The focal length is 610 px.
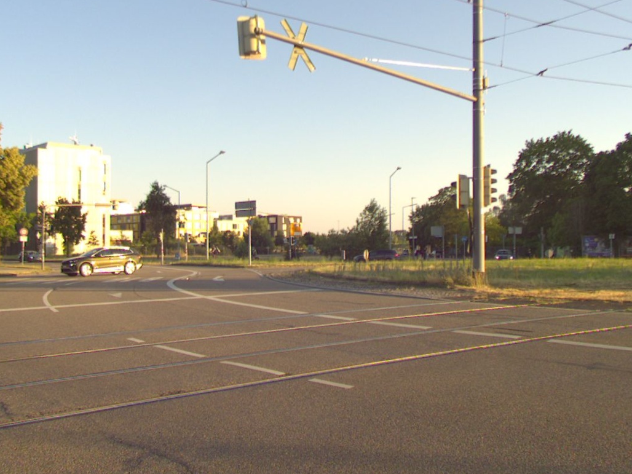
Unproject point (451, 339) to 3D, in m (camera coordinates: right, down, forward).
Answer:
(1.97, 1.46, 9.33)

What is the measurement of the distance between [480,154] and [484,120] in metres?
0.91

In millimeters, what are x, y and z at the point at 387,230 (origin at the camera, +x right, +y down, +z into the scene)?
(8550, -835, 77156)

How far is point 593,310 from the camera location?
12.9 m

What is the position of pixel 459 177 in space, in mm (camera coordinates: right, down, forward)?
(4069, -1673, 18161)

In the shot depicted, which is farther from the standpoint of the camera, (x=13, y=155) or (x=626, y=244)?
(x=626, y=244)

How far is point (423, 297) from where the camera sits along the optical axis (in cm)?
1598

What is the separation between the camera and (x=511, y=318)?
11.7 meters

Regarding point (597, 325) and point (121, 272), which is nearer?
point (597, 325)

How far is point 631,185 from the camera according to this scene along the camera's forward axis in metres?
83.1

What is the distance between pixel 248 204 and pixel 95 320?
34.3m

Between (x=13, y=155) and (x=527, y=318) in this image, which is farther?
(x=13, y=155)

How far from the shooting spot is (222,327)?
10659 millimetres

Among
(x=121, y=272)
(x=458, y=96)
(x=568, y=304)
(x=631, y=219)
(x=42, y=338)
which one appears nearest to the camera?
(x=42, y=338)

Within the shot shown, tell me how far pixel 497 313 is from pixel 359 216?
2614 inches

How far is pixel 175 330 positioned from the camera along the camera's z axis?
10641 millimetres

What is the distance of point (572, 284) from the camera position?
19.7 meters

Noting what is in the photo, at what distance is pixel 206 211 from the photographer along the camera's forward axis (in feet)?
189

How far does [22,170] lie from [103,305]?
2767 centimetres

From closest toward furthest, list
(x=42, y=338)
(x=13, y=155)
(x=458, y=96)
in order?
1. (x=42, y=338)
2. (x=458, y=96)
3. (x=13, y=155)

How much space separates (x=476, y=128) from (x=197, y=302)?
924 cm

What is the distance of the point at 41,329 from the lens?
10.6m

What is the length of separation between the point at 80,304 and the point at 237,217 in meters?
31.3
